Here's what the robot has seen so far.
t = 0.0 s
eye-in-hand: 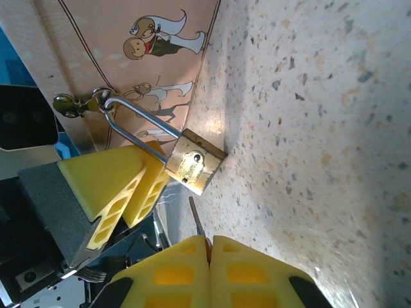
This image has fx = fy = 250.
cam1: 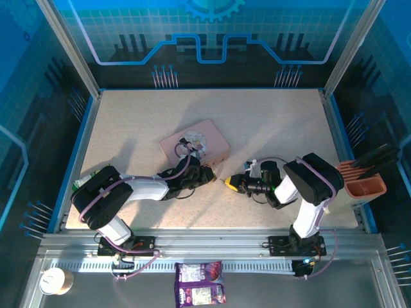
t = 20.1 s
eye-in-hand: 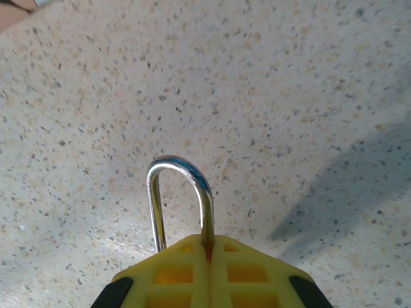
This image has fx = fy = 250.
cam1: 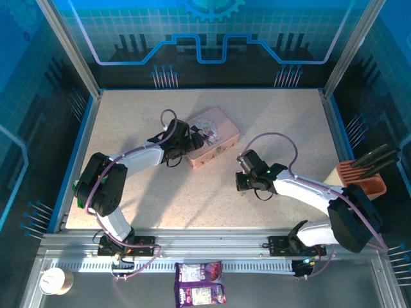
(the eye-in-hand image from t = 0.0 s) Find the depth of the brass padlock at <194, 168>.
Approx. 12.7 cm
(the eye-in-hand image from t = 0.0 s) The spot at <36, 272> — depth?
Approx. 14.0 cm
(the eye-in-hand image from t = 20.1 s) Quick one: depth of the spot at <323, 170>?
Approx. 12.8 cm
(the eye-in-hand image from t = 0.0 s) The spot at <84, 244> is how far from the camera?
Approx. 12.4 cm
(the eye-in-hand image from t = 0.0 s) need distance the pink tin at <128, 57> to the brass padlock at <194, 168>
Approx. 6.2 cm
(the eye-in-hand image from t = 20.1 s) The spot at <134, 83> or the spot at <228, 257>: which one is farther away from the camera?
The spot at <134, 83>
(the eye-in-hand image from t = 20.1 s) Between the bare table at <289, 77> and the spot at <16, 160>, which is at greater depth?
The spot at <16, 160>
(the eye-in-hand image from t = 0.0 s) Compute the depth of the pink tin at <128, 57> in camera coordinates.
Approx. 12.0 cm
